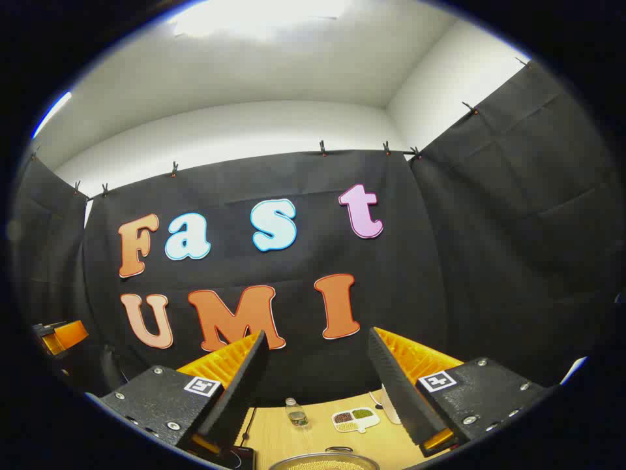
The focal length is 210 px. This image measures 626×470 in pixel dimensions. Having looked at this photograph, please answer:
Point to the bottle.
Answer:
(295,412)

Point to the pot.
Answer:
[323,463]

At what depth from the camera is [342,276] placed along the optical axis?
0.815 meters

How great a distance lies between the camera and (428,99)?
3.809 ft

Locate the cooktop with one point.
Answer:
[240,457]

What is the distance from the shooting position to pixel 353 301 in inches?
31.15

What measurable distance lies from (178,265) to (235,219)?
0.334 meters

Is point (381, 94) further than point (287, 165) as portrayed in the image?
Yes

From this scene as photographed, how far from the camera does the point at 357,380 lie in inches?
26.82

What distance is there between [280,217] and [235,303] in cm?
42.9

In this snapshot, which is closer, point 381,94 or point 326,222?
point 326,222

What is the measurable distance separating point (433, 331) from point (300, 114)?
184.6 cm

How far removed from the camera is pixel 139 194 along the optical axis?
30.11 inches

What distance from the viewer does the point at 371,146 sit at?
145.6 centimetres

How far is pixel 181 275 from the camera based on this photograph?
28.69 inches

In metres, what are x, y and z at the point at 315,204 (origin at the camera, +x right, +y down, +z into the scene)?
(0.010, -0.149, 0.895)

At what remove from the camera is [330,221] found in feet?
2.880

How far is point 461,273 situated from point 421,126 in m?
1.339

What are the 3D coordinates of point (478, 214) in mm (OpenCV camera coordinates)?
(755, -113, 731)

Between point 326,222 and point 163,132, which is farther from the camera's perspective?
point 163,132
